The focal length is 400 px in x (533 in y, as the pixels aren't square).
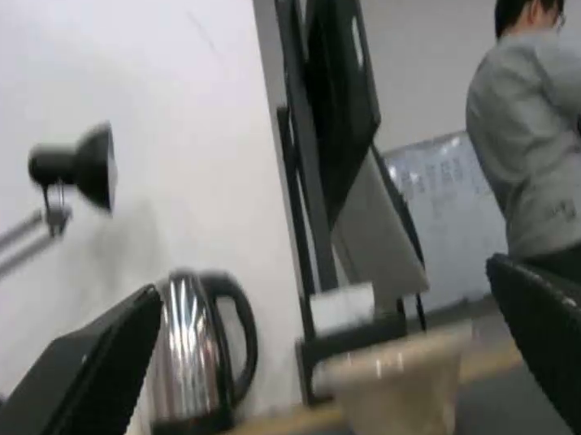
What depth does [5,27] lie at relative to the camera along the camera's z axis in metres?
0.933

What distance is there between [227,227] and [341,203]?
52.6cm

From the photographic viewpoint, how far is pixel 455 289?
270.1 cm

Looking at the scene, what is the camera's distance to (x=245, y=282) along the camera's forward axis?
0.837 metres

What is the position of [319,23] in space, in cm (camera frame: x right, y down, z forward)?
(7.9, -38.8, 107.8)

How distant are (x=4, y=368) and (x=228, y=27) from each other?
73.8cm

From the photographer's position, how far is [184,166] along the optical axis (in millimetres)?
879

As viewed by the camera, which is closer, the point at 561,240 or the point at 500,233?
the point at 561,240

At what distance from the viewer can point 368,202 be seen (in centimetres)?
187.8

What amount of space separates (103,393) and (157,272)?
791mm

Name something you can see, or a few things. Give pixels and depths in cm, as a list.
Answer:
- bowl (397, 392): 28.5 cm

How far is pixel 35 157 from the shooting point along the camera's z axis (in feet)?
2.144

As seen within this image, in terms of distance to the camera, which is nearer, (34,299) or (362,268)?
(34,299)

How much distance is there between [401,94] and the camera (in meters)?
3.356

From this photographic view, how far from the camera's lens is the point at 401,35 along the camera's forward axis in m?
3.446

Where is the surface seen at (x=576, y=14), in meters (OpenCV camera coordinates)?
(2.465, -1.311, 3.459)

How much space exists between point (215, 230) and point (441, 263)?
7.319 ft

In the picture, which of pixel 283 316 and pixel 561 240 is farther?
pixel 561 240
